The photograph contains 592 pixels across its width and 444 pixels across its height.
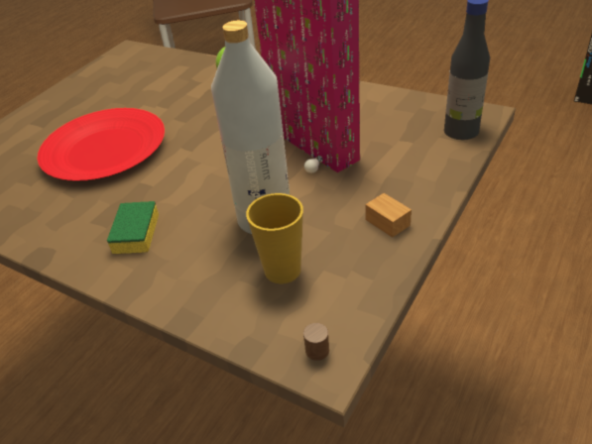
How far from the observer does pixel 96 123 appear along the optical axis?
1.175m

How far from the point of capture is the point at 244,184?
0.836 meters

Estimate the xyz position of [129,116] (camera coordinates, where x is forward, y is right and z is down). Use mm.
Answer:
(1177, -339, -215)

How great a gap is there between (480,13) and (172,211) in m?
0.569

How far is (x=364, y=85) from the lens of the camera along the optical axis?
1.214m

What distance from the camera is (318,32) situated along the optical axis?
85.9 cm

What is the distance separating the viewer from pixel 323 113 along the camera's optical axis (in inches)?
37.26

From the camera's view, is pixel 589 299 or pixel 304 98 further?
pixel 589 299

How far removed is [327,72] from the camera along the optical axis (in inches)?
34.93

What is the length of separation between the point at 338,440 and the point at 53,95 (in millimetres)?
1091

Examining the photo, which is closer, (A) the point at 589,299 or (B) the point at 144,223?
(B) the point at 144,223

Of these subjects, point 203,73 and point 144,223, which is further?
point 203,73

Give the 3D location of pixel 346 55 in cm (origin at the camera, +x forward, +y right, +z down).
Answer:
(87.6, 7.4, -24.7)

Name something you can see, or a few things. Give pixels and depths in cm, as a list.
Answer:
- box [311, 57]: 90.2 cm
- sponge [133, 227]: 88.9 cm
- bottle [249, 122]: 76.5 cm

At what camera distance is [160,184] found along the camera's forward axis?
1017mm

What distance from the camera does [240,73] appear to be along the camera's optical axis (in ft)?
2.415

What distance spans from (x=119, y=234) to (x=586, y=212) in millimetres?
1727

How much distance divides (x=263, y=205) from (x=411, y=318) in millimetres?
1098
